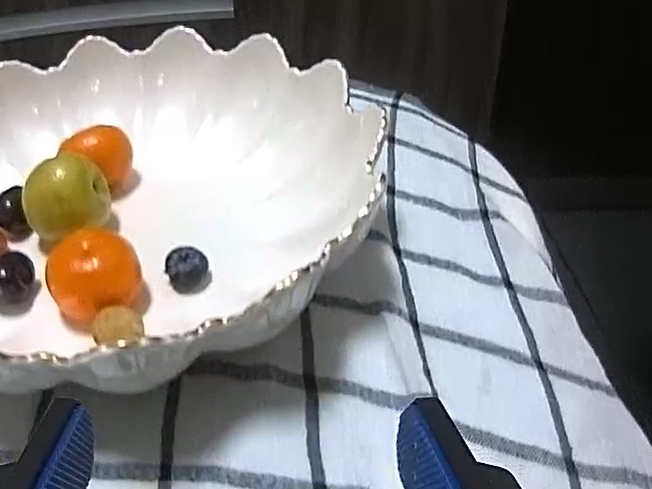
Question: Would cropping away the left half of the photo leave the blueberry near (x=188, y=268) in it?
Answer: no

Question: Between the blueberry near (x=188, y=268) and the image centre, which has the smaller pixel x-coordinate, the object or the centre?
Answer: the object

